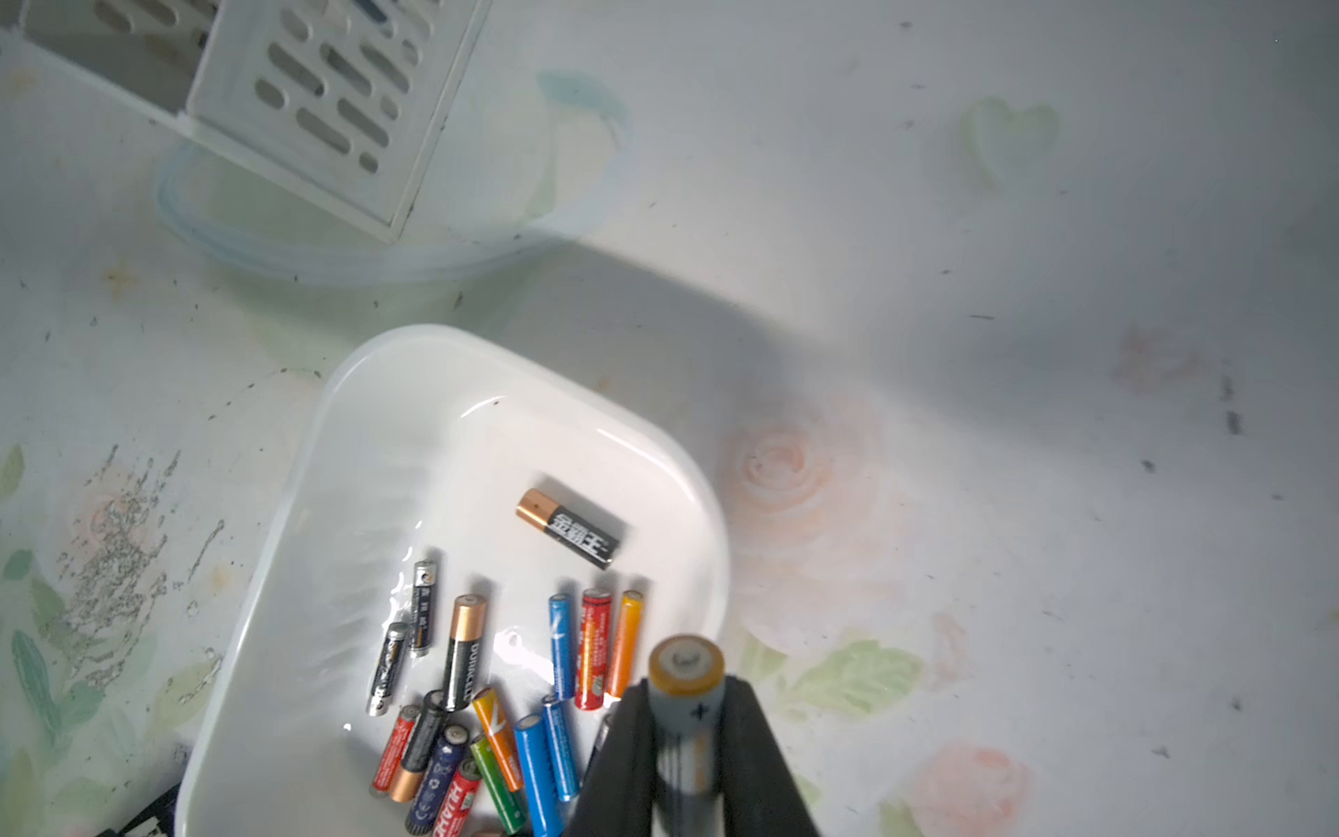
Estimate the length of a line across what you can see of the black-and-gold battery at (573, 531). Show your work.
Real size ≈ 4.9 cm
Opposite edges: (521, 499), (612, 556)
Apparent size = √((612 - 521)² + (556 - 499)²) = 107 px
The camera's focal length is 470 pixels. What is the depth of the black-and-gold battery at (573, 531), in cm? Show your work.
Depth = focal length · real size / apparent size = 470 · 4.9 / 107 = 21.5 cm
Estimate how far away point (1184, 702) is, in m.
0.186
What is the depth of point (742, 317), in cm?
21.6
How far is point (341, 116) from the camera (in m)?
0.193
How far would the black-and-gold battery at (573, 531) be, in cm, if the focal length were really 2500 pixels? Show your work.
Depth = focal length · real size / apparent size = 2500 · 4.9 / 107 = 114.5 cm
